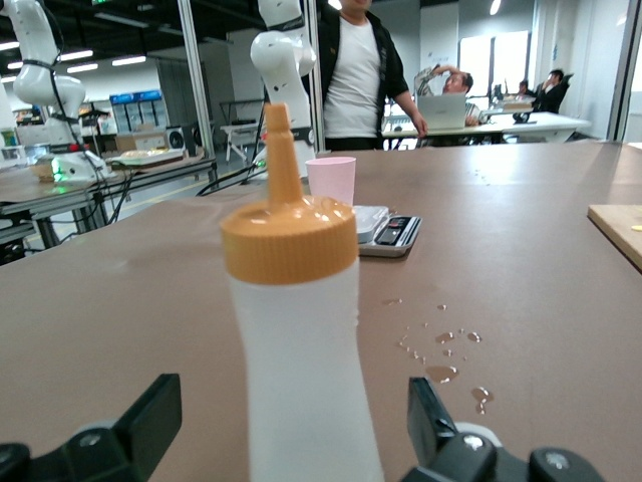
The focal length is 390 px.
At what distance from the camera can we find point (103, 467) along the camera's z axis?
0.309 feet

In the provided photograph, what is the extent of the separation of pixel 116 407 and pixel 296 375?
0.22 meters

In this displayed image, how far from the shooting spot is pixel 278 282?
0.13 m

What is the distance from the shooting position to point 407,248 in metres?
0.51

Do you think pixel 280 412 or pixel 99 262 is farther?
pixel 99 262

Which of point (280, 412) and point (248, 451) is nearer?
point (280, 412)

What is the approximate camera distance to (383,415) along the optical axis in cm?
26.1

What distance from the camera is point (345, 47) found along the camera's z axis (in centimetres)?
184.5

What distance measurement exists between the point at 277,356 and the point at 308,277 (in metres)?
0.04

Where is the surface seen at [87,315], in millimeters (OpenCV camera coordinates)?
(-263, 81, 430)

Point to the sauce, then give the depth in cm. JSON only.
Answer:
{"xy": [301, 341], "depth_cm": 14.2}

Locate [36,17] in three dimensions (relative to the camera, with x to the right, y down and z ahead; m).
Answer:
(-1.007, -0.790, 1.354)

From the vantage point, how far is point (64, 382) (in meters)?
0.32

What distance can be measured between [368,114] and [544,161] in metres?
1.00

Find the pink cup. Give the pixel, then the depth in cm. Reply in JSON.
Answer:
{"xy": [331, 180], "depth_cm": 55.5}

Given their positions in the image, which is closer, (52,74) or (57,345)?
(57,345)

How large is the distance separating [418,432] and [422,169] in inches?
44.32

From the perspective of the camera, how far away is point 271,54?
3.179 feet

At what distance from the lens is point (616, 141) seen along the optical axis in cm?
144.4
